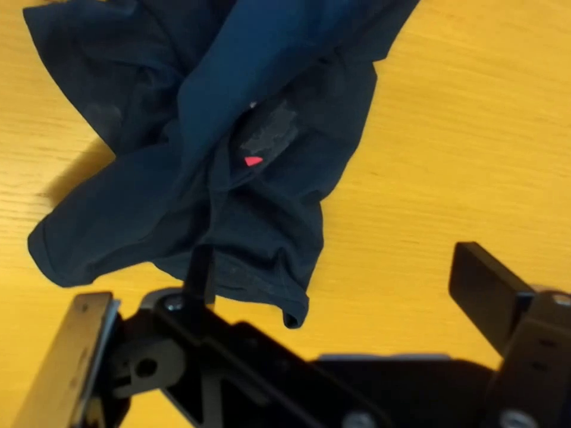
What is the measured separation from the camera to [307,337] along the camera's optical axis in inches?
15.71

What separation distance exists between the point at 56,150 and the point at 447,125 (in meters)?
0.266

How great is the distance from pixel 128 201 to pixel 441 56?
0.220 m

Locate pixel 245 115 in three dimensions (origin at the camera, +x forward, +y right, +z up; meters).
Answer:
(0.262, -0.024, 0.059)

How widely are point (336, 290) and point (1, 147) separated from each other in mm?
271

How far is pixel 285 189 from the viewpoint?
11.62 inches

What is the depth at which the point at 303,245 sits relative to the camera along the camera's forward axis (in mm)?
320

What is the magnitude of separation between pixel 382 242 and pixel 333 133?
11.5 cm

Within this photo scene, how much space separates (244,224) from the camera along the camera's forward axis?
295 mm

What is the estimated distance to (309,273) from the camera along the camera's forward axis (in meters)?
0.338

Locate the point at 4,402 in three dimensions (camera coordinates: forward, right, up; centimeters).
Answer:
(35.5, -23.7, -15.9)

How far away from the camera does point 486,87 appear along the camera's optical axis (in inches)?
12.35

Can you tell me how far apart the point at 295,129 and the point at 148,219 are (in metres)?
0.107

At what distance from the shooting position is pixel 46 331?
0.329 m

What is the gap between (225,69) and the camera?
21.9cm

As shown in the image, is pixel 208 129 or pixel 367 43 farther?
pixel 367 43

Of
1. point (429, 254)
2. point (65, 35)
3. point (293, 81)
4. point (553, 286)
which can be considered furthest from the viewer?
point (553, 286)

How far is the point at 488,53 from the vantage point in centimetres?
30.1

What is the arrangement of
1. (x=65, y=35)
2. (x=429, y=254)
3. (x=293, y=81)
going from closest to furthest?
(x=65, y=35) → (x=293, y=81) → (x=429, y=254)

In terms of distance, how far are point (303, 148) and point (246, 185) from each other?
1.77 inches

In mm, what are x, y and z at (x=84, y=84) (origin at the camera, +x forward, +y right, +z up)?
(241, -113, 73)

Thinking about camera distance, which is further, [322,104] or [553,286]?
[553,286]
